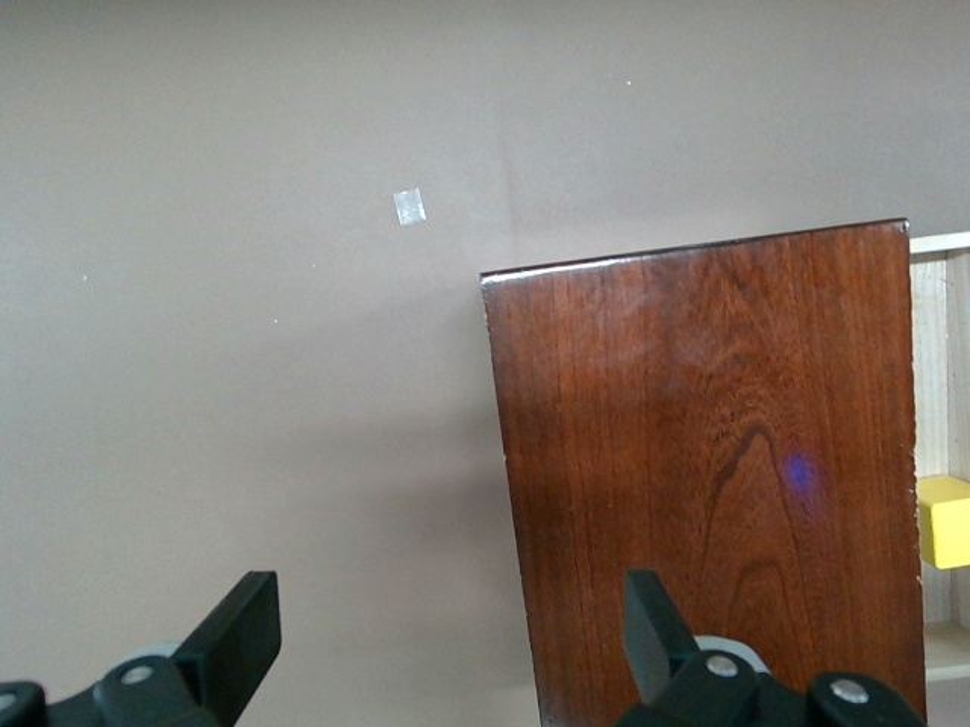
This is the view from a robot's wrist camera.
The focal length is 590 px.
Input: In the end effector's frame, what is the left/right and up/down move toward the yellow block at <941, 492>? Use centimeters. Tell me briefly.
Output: Move the gripper 34.3 centimeters right and 5.1 centimeters down.
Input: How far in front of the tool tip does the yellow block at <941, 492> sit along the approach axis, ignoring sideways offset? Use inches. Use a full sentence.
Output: Along the gripper's pointing direction, the yellow block at <941, 492> lies ahead of the fingertips by 10.3 inches.
